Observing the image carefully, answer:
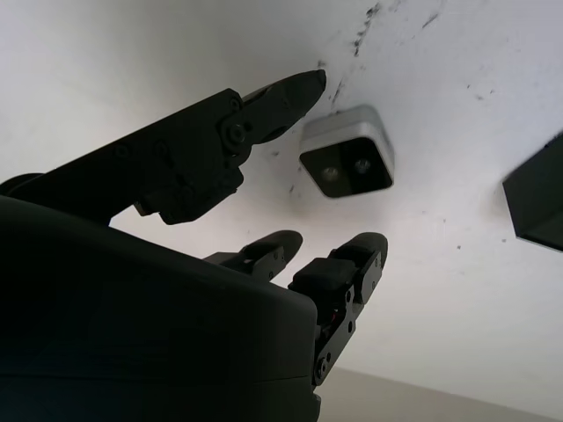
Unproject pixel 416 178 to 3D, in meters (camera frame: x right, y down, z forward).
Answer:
(0.073, -0.019, 0.197)

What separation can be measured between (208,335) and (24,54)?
0.694 ft

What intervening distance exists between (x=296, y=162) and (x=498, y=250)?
5.80 inches

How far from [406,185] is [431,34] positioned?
87mm

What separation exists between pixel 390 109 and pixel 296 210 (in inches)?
3.83

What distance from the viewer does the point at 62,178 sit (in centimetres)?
6.6

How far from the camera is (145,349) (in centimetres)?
5.7

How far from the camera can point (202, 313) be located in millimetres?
64

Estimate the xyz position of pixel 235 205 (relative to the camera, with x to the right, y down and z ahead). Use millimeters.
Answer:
(-38, -5, 248)

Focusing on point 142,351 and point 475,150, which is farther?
point 475,150

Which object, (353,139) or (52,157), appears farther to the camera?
(52,157)

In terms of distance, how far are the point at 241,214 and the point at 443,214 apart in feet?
0.450

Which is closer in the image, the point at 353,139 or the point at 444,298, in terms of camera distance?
the point at 353,139

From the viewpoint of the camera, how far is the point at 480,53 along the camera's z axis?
0.136 m

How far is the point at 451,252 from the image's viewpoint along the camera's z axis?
24.1 centimetres

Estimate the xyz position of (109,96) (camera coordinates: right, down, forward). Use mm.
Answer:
(-105, -67, 200)

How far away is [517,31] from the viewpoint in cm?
12.8

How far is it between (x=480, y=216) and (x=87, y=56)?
0.240 meters

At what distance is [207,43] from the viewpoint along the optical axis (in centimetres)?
16.2

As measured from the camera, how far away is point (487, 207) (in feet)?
0.660

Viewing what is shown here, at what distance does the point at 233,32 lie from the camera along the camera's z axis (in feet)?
0.508

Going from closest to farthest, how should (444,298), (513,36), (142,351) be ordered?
(142,351), (513,36), (444,298)

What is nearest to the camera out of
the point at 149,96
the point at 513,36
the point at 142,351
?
the point at 142,351
